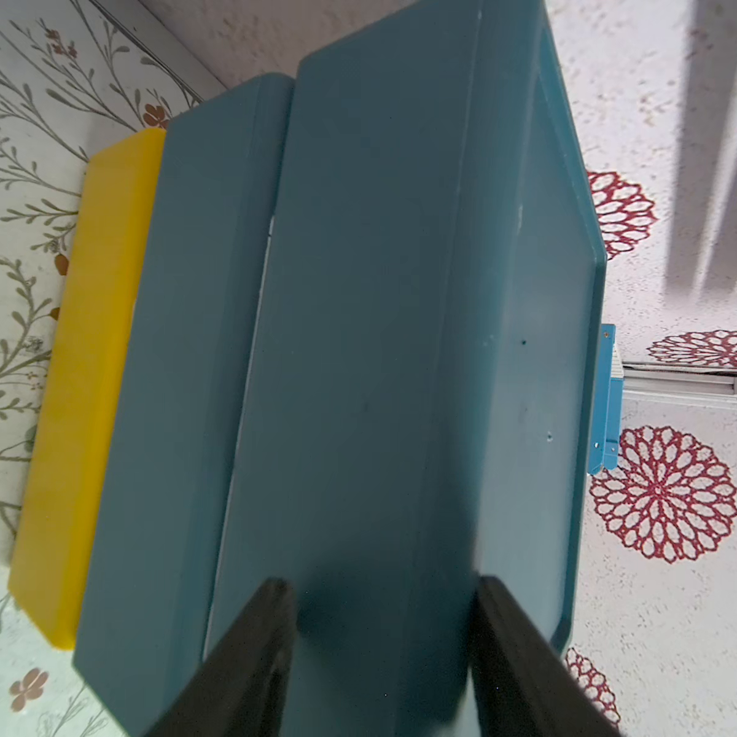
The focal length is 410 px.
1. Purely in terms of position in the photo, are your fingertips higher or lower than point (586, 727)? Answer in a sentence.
In the photo, the fingertips appear higher than point (586, 727).
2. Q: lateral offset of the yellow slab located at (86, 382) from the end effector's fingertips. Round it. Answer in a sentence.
With respect to the gripper tips, the lateral displacement of the yellow slab located at (86, 382) is 12 centimetres to the left.
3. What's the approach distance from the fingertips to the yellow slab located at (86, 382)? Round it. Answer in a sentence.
In the gripper's forward direction, the gap from the tips to the yellow slab located at (86, 382) measures 8 centimetres.
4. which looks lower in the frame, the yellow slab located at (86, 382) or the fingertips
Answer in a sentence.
In the frame, the fingertips appear lower than the yellow slab located at (86, 382).
